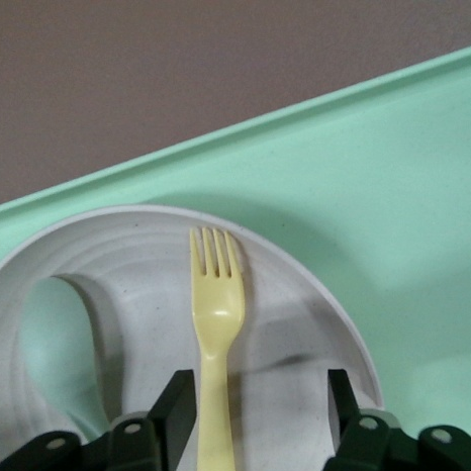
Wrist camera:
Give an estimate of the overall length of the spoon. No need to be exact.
Around 6 cm
